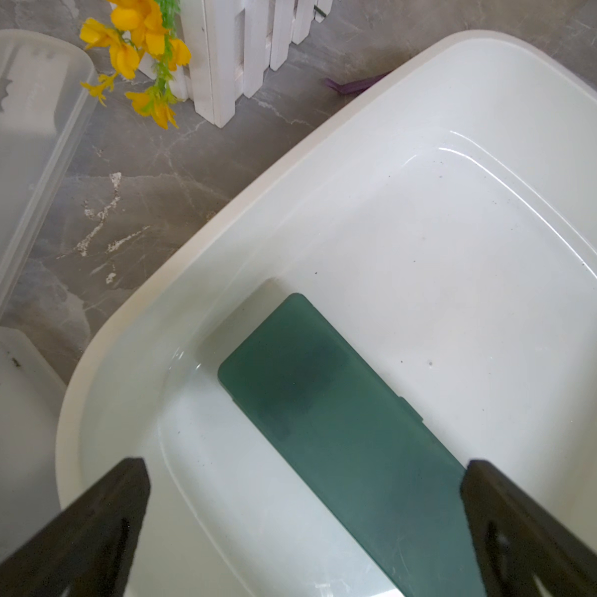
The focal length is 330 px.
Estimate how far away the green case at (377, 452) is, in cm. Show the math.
True span: about 7.2 cm
Edge pixels: (322, 501), (419, 416)
Span in pixels = sqrt((419 - 322)^2 + (501 - 416)^2) = 129 px
Distance from the camera = focal length * true span / span in pixels = 330 * 7.2 / 129 = 18.4 cm
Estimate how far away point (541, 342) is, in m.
0.252
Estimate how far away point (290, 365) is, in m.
0.197
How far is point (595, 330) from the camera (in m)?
0.262
